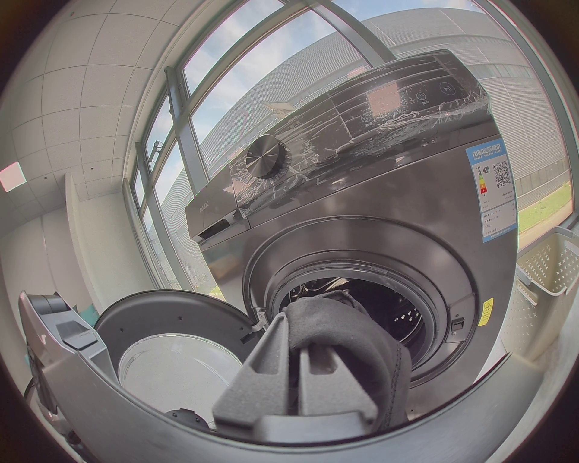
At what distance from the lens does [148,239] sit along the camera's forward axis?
2.645 meters

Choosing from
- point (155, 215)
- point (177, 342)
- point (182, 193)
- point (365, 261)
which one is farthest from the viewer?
point (155, 215)

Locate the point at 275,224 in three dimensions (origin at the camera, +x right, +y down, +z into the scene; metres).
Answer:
(-0.021, -0.011, 0.233)

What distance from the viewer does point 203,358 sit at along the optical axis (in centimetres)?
23.3

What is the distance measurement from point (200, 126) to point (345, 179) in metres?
1.641

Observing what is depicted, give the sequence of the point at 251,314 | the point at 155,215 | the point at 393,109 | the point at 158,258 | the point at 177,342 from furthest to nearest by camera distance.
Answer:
the point at 158,258 > the point at 155,215 > the point at 251,314 > the point at 177,342 > the point at 393,109

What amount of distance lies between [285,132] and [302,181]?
71 mm

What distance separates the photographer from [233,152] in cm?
106.8

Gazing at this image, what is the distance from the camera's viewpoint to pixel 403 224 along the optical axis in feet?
0.509

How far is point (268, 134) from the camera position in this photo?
18.8 cm

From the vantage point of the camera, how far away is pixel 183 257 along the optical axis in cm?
198.1

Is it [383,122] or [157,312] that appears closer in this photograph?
[383,122]

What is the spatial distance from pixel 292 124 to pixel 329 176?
87 mm

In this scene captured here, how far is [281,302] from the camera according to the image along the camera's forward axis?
0.289 metres

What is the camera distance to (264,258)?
27.2cm

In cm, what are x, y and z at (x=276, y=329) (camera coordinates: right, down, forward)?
(-0.7, 4.9, 7.1)

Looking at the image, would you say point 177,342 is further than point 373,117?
Yes

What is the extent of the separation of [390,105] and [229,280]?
417 millimetres

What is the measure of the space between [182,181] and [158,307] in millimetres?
1747

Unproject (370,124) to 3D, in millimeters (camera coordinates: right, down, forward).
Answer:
(85, -112, 133)

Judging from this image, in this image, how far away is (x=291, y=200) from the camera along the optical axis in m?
0.206

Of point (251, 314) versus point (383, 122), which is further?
point (251, 314)

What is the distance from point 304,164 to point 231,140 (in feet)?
3.772
